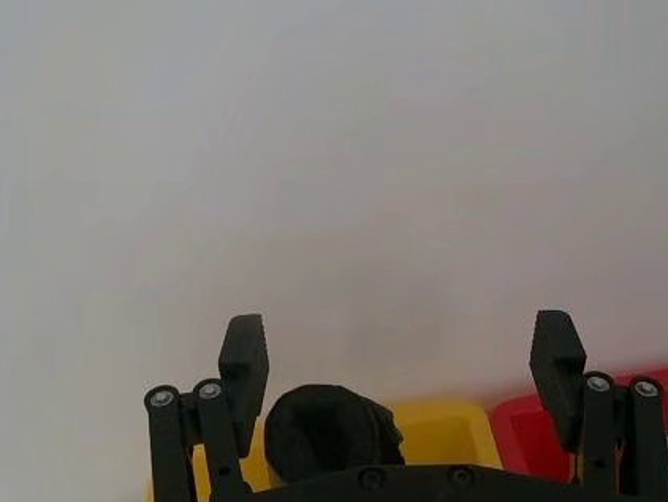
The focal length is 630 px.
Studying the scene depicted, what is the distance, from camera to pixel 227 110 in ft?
0.818

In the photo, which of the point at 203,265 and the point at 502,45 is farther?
the point at 203,265

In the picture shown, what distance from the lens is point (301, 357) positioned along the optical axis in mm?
325

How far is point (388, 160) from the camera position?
26.3 cm

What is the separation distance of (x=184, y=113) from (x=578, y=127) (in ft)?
0.534

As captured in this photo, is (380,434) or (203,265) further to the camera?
(203,265)

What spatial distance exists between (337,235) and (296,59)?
0.081 meters

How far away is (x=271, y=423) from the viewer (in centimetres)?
22.6

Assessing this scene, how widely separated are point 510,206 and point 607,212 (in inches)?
1.93

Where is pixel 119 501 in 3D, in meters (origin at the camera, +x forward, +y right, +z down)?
(0.392, -0.134, 0.157)

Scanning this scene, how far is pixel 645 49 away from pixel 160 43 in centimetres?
19.0

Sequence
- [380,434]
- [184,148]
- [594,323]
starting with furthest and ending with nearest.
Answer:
[594,323], [184,148], [380,434]

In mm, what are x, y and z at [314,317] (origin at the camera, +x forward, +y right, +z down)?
(311, -9, 33)

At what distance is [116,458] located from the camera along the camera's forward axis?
1.206ft

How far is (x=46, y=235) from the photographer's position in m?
0.279

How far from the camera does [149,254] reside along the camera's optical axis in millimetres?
287

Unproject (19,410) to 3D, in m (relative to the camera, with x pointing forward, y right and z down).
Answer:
(0.340, -0.167, 0.086)

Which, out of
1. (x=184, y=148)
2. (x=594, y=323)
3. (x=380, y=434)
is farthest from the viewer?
(x=594, y=323)

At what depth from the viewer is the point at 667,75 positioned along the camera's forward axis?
0.830ft

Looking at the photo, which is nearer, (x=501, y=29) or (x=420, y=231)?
(x=501, y=29)

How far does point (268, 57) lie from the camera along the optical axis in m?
0.239

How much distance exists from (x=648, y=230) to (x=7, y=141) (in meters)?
0.285
